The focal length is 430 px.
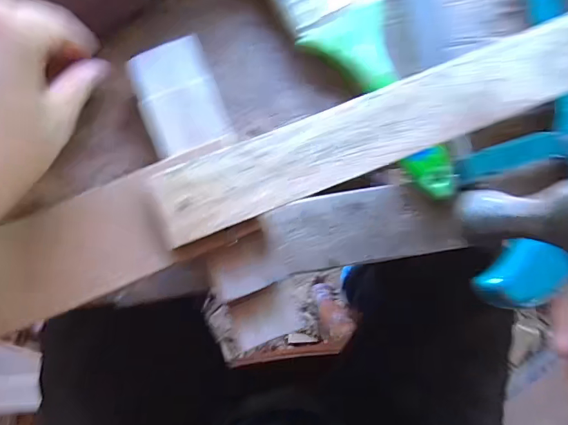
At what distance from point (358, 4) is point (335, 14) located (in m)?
0.016

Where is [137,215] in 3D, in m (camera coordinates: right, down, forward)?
(-0.080, 0.002, 0.230)

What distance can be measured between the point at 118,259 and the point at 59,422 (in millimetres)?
302

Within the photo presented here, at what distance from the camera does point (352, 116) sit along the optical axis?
237 mm

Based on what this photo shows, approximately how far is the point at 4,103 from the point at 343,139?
162 mm

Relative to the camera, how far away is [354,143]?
0.780 feet

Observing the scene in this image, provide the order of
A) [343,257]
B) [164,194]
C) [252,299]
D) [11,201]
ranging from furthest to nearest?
[343,257] → [252,299] → [164,194] → [11,201]

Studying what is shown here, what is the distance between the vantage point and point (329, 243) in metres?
0.282

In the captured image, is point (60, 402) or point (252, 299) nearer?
point (252, 299)

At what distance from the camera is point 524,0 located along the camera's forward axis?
0.288 meters

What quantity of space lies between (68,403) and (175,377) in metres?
0.105

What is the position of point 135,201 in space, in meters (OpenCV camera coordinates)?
(-0.080, -0.006, 0.228)

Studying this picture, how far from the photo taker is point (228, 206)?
229 millimetres

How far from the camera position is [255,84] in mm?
290

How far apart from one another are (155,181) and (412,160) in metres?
0.159

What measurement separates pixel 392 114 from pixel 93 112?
0.622ft

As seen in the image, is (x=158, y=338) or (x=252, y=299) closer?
(x=252, y=299)

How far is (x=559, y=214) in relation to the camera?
0.629 feet

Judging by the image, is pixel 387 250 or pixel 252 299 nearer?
pixel 252 299

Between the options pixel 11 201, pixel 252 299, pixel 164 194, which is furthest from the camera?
pixel 252 299

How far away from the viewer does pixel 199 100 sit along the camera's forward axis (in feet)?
0.833

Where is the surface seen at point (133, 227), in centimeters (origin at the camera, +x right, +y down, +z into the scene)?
(-8.2, 0.9, 23.1)

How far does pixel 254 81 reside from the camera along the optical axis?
29.0cm
